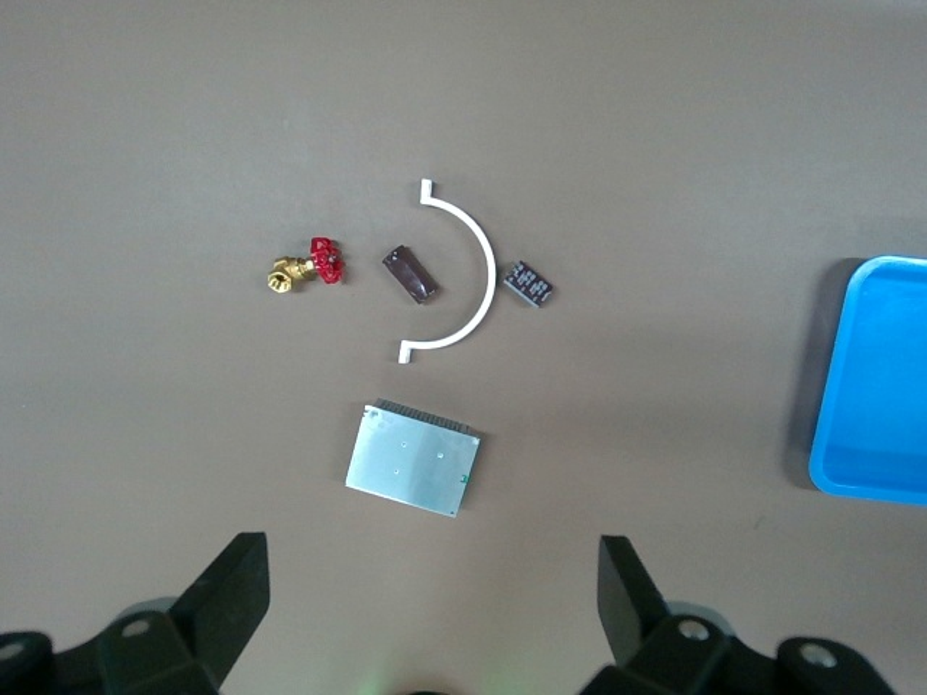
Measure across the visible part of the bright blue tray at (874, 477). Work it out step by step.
Actual size: about 26.1 cm
Opposite edges: (866, 259), (866, 498)
Apparent size = 498 - 259 = 239 px
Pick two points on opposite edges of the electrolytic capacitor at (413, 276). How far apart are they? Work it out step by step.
Actual size: about 6.4 cm
Opposite edges: (392, 251), (431, 298)
Apparent size = sqrt((431 - 392)^2 + (298 - 251)^2) = 61 px
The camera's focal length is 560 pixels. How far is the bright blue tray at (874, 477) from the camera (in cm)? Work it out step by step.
Depth = focal length * actual size / apparent size = 560 * 26.1 / 239 = 61.2 cm
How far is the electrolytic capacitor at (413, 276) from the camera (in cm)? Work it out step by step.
Depth = focal length * actual size / apparent size = 560 * 6.4 / 61 = 58.8 cm
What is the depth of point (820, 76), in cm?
57.0
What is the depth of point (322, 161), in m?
0.60
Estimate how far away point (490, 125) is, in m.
0.59
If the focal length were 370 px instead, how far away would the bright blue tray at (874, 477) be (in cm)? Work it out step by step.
Depth = focal length * actual size / apparent size = 370 * 26.1 / 239 = 40.4 cm
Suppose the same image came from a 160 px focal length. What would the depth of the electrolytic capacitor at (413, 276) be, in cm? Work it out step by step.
Depth = focal length * actual size / apparent size = 160 * 6.4 / 61 = 16.8 cm
